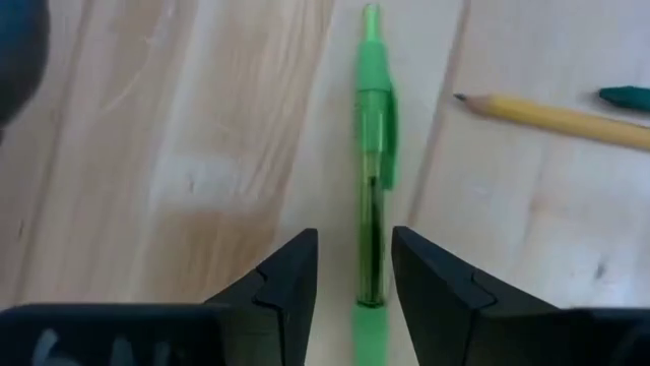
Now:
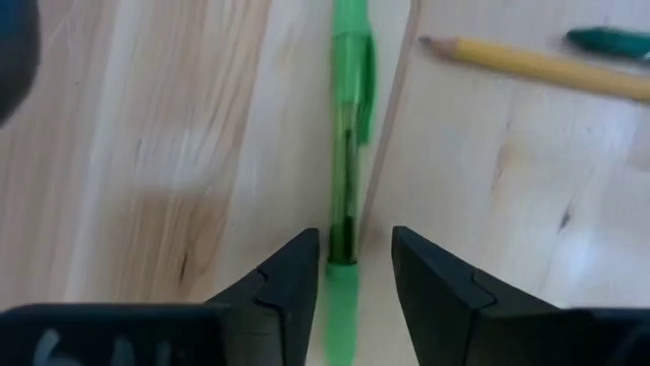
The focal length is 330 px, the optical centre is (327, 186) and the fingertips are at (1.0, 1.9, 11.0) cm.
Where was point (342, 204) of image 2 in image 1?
[370, 246]
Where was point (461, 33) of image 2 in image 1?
[494, 89]
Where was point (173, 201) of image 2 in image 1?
[223, 229]
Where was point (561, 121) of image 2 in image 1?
[594, 174]
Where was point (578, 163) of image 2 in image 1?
[612, 215]
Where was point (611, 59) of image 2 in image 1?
[642, 115]
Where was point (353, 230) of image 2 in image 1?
[381, 273]
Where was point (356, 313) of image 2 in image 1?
[387, 355]
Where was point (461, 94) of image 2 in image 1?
[494, 147]
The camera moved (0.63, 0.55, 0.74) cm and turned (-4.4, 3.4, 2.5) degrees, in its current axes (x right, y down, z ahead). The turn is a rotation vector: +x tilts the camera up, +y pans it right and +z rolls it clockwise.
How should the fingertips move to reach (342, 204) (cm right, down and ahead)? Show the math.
In image 1: (370, 246)
Lens distortion: small
Corrected for the turn = (370, 246) rotated by (4.4, -3.4, -2.5) degrees = (352, 218)
Disparity in y = 218 - 204 = 14 px
Pixels from centre = 218 - 186 = 32 px
Depth = (focal length * move down - pixels from centre * move ahead) / disparity = (330 * 0.55 - 32 * 0.74) / 14 = (181.5 - 23.68) / 14 = 157.82 / 14 = 11.3 cm
Right of the camera = (x - centre x) * depth / focal length = (342 - 327) * 11.3 / 330 = 0.5 cm
Down from the camera = (y - centre y) * depth / focal length = (204 - 186) * 11.3 / 330 = 0.6 cm
Offset = (right, down, depth) - fingertips = (0.5, 0.6, 11.3) - (1.0, 1.9, 11.0) = (-0.5, -1.3, 0.3) cm
Between the fingers? maybe
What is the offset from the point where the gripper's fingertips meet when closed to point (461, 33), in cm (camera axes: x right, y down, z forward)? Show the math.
In image 1: (494, 89)
Lens distortion: small
Corrected for the turn = (494, 89) rotated by (4.4, -3.4, -2.5) degrees = (469, 57)
Disparity in y = 57 - 33 = 24 px
Pixels from centre = 57 - 186 = -129 px
Depth = (focal length * move down - pixels from centre * move ahead) / disparity = (330 * 0.55 - (-129) * 0.74) / 24 = (181.5 - (-95.46)) / 24 = 276.96 / 24 = 11.5 cm
Right of the camera = (x - centre x) * depth / focal length = (461 - 327) * 11.5 / 330 = 4.7 cm
Down from the camera = (y - centre y) * depth / focal length = (33 - 186) * 11.5 / 330 = -5.3 cm
Offset = (right, down, depth) - fingertips = (4.7, -5.3, 11.5) - (1.0, 1.9, 11.0) = (3.7, -7.2, 0.5) cm
Between the fingers? no
